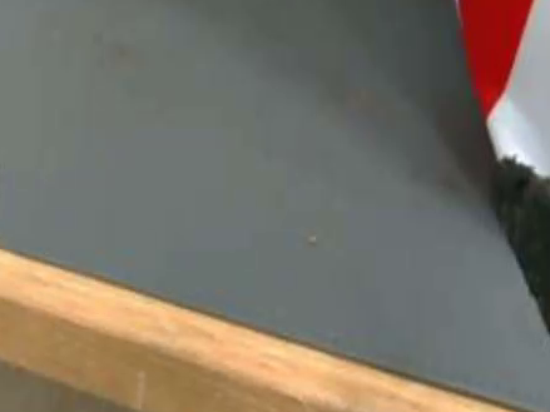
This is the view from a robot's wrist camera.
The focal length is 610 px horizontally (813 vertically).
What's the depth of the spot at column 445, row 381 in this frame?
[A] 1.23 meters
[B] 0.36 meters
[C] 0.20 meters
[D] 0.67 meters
[C] 0.20 meters

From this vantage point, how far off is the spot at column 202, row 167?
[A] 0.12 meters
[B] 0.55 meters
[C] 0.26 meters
[C] 0.26 meters

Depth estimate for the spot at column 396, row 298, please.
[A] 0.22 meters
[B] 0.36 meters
[A] 0.22 meters

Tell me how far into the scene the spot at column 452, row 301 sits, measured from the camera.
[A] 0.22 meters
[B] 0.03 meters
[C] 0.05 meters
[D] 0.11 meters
[A] 0.22 meters

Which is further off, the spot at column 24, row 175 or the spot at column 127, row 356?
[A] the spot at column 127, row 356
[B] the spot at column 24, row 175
[B] the spot at column 24, row 175

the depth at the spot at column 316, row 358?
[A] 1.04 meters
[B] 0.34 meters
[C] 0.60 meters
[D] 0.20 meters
[D] 0.20 meters

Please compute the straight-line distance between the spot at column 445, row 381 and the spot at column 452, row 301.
0.03 meters

